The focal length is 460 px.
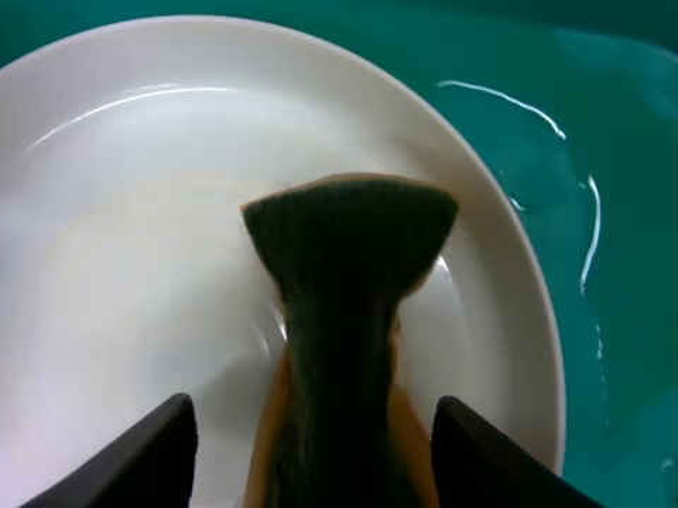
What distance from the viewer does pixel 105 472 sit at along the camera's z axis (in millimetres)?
61

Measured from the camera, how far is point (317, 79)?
0.129 meters

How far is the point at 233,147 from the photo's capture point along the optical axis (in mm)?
132

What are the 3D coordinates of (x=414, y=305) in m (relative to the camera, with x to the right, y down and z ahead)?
(0.021, 0.014, 0.129)

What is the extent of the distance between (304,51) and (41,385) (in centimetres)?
12.3

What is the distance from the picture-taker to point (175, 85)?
13.3cm

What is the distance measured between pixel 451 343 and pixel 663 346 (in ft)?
0.181

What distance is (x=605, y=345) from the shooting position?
0.126m

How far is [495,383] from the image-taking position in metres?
0.126

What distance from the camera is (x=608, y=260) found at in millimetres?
129

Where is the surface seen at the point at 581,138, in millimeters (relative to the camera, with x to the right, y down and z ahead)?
(68, -33, 133)

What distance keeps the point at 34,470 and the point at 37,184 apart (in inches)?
3.33

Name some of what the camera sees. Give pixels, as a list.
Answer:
- sponge (345, 284)

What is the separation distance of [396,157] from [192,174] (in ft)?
0.194

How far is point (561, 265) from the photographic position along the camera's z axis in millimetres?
129
